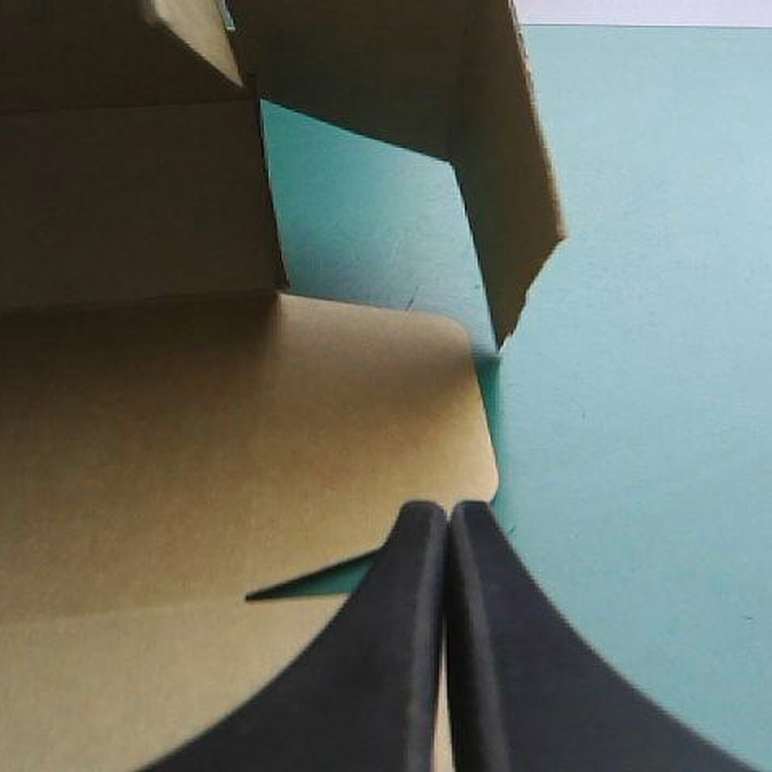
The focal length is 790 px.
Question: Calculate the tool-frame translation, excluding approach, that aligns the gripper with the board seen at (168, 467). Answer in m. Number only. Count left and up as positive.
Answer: [+0.111, -0.087]

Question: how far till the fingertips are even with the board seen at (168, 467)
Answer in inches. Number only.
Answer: 7.2

